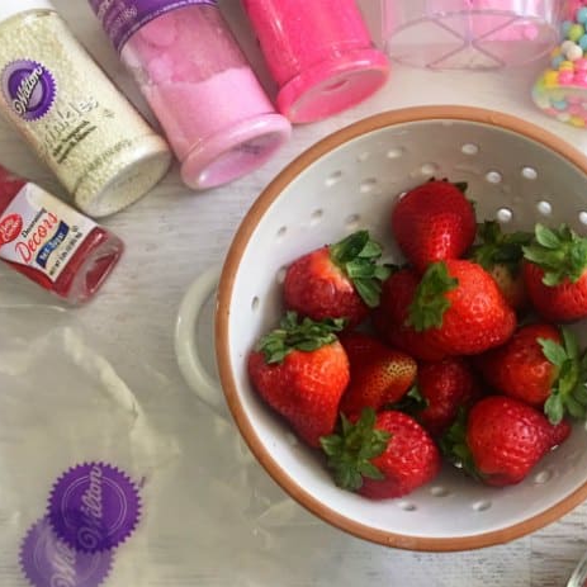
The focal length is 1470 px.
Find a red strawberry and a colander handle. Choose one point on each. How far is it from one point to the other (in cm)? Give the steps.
Red strawberry: pixel (502, 440), depth: about 57.4 cm
Colander handle: pixel (190, 342), depth: about 58.3 cm
Offset across the image: about 12.9 cm
Depth offset = 58.3 - 57.4 = 0.9 cm
Straight-line distance = sqrt(offset across the image^2 + depth offset^2) = sqrt(12.9^2 + 0.9^2) = 12.9 cm
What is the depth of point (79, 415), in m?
0.648
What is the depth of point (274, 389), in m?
0.570
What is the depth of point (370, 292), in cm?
60.0
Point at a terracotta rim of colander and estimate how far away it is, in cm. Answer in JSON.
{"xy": [397, 121], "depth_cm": 56.5}
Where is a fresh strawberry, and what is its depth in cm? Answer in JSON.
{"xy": [302, 374], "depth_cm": 56.6}
